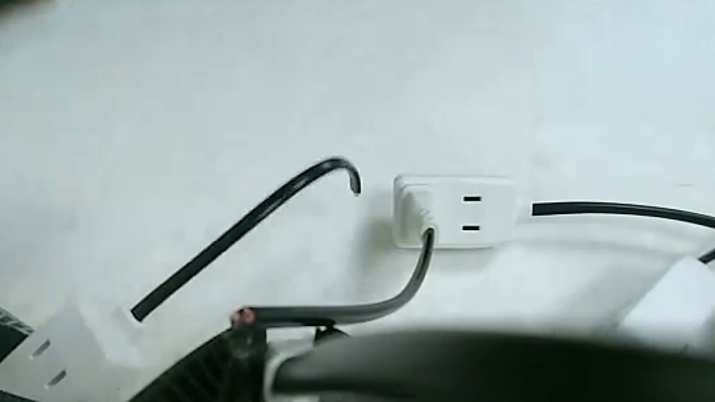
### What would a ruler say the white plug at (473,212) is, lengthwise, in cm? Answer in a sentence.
It measures roughly 5.2cm.

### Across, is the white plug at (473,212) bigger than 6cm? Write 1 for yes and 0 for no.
0

